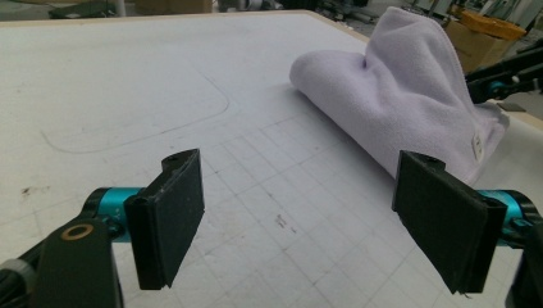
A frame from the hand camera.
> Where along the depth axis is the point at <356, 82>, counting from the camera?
Around 0.242m.
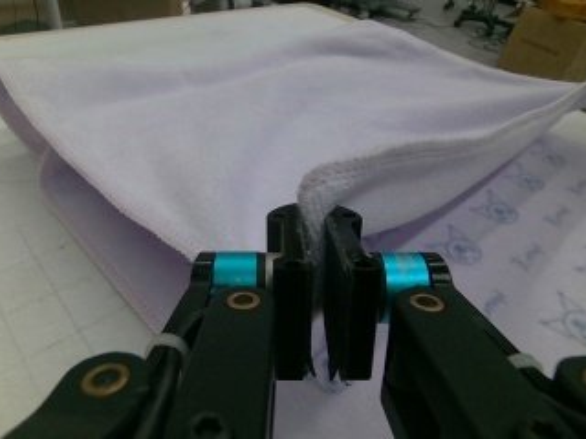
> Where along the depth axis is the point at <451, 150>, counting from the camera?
Around 0.174m.
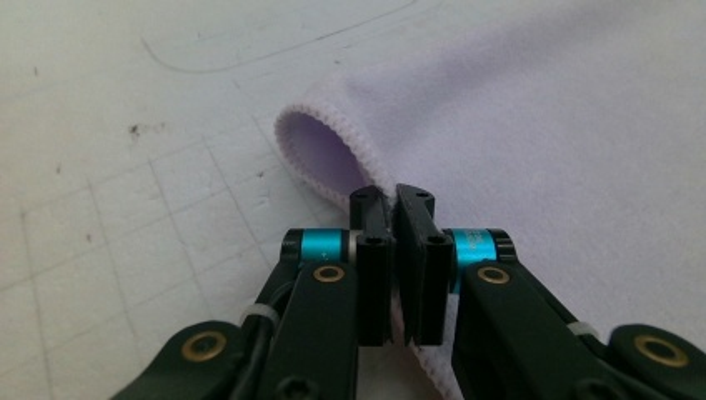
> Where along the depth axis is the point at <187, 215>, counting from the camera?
Around 0.116m.
